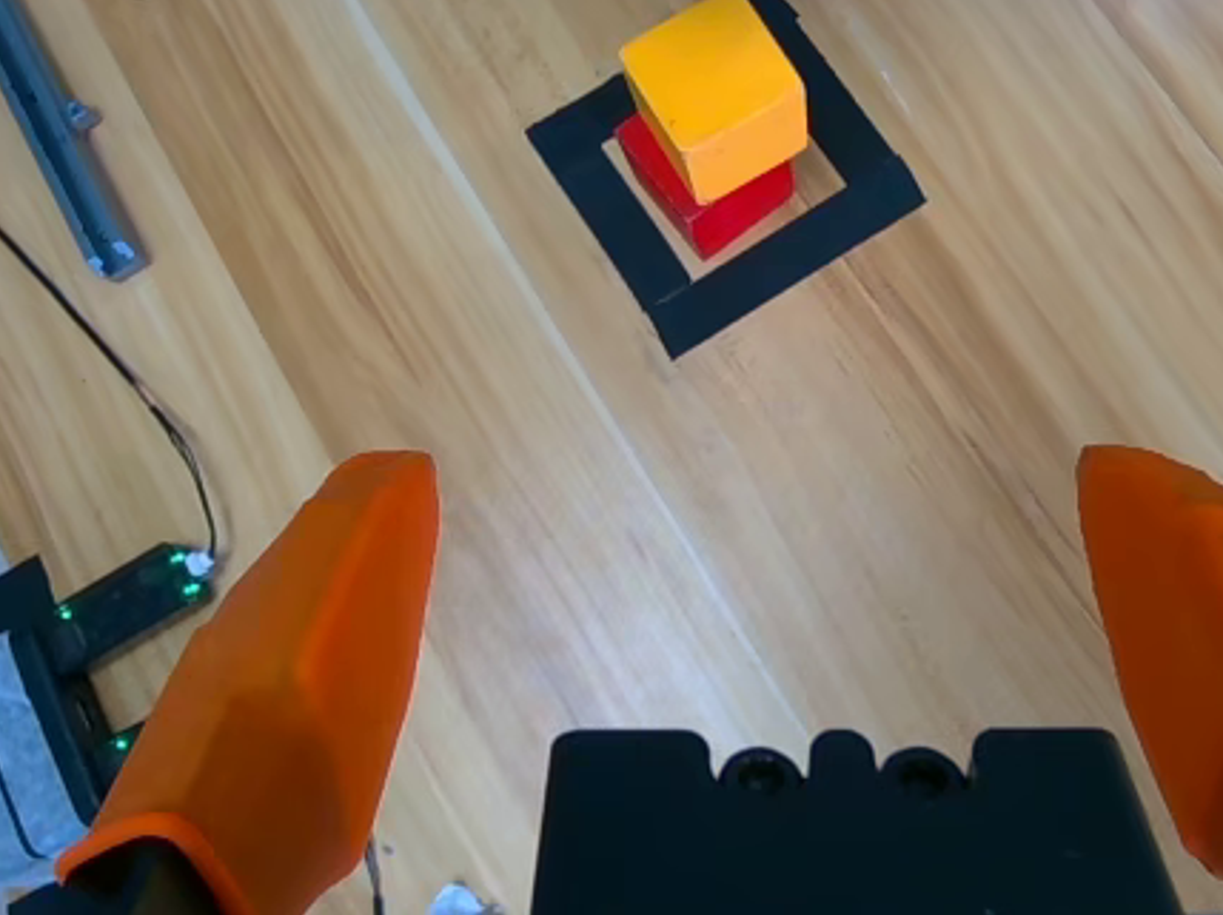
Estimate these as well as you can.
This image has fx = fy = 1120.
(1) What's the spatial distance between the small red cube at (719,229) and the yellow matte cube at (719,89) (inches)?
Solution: I'd say 2.7 in.
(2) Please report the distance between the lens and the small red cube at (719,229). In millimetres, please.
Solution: Depth: 371 mm.
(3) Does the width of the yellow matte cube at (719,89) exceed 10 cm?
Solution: no
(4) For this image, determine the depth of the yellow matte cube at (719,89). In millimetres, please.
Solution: It's about 307 mm away.
